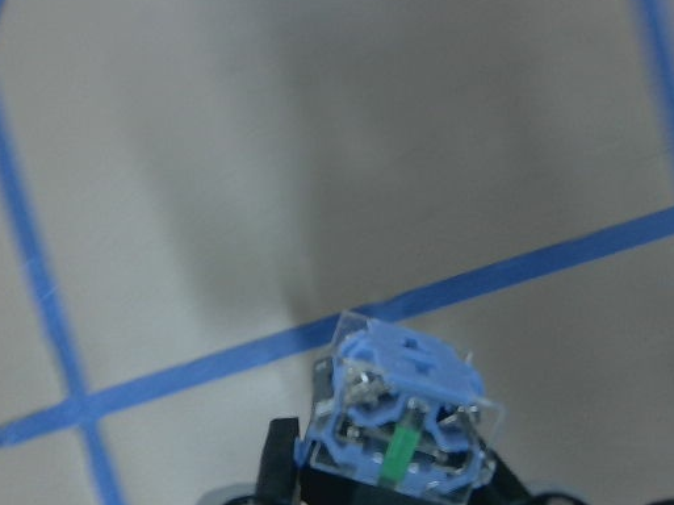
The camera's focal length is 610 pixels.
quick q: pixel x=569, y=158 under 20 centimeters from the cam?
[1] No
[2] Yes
1
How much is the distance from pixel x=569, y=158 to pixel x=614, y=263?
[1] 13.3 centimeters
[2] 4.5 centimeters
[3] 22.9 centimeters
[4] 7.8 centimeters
2
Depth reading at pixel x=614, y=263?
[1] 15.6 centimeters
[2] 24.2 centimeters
2
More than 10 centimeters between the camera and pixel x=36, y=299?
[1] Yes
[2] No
1
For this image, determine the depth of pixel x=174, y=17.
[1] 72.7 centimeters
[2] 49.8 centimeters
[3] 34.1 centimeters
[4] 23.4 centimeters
4
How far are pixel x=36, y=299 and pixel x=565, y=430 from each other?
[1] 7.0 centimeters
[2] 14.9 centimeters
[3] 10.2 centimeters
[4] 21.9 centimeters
4
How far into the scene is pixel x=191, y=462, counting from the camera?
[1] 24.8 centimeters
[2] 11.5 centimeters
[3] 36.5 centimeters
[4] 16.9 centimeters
1
